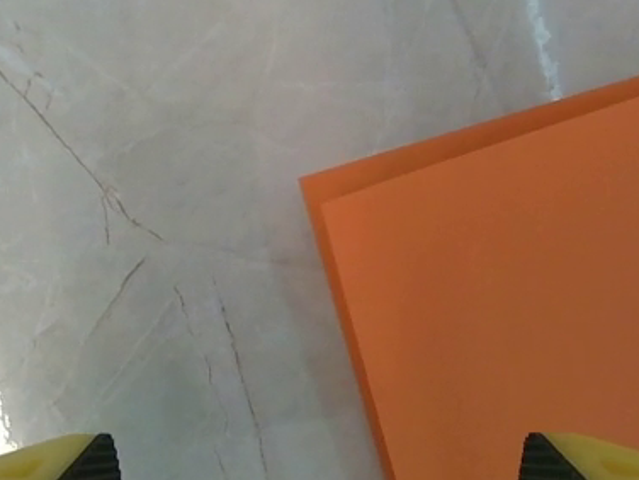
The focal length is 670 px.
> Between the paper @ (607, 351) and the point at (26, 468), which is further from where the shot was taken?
the paper @ (607, 351)
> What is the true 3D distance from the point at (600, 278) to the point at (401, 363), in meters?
0.050 m
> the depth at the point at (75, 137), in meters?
0.125 m
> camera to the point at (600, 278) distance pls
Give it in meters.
0.147 m
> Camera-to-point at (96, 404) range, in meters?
0.132 m
